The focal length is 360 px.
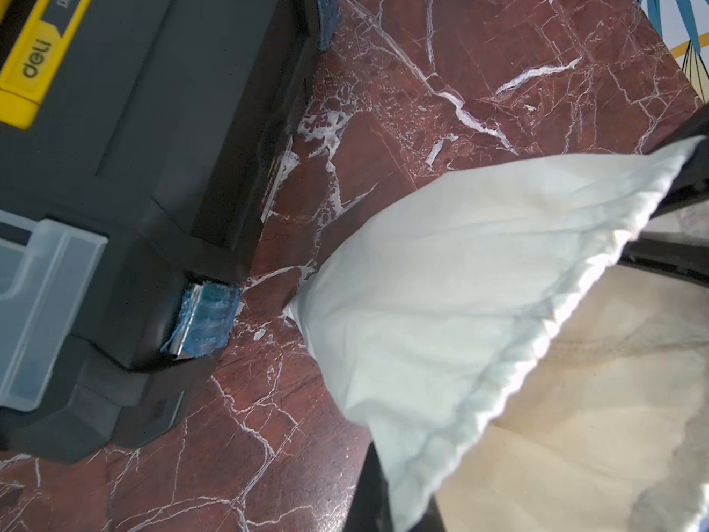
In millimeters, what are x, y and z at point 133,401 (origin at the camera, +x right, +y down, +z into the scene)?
(-111, 64, 200)

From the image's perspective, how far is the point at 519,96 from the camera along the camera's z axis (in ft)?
1.35

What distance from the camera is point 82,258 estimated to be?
189mm

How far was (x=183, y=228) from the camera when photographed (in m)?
0.21

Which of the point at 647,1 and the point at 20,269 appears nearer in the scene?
the point at 20,269

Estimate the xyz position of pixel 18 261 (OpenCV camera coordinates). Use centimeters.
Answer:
(-15.5, -0.3, 18.6)

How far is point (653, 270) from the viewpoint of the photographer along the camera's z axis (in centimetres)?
11.5

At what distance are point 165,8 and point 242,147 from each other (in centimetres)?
7.7

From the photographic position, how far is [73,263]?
0.19 meters

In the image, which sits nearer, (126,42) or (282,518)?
(126,42)

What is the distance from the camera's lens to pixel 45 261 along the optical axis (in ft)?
0.61

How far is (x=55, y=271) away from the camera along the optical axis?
7.35 inches

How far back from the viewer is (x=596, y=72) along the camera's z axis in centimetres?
42.1

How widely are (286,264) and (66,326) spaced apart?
0.666 feet

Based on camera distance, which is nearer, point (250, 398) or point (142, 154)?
point (142, 154)

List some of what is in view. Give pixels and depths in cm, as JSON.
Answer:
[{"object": "black toolbox", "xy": [188, 68], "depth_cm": 20.3}]

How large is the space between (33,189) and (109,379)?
0.308 feet

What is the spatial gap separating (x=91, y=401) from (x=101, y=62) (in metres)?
0.16
